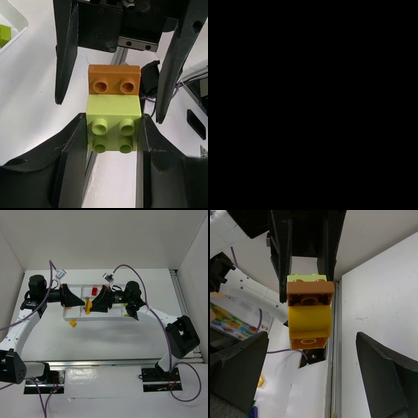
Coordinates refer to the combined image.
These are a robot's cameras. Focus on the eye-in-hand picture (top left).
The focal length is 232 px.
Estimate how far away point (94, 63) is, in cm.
64.2
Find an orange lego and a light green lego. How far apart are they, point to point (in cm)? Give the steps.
Orange lego: at (113, 80), depth ≈ 14.2 cm
Light green lego: at (112, 127), depth ≈ 11.7 cm
Gap across the image ≈ 2.6 cm
Depth gap = 14.2 − 11.7 = 2.5 cm
Distance = √(gap across the image² + depth gap²) = √(2.6² + 2.5²) = 3.6 cm
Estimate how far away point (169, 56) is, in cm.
18.6
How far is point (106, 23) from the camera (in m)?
0.215
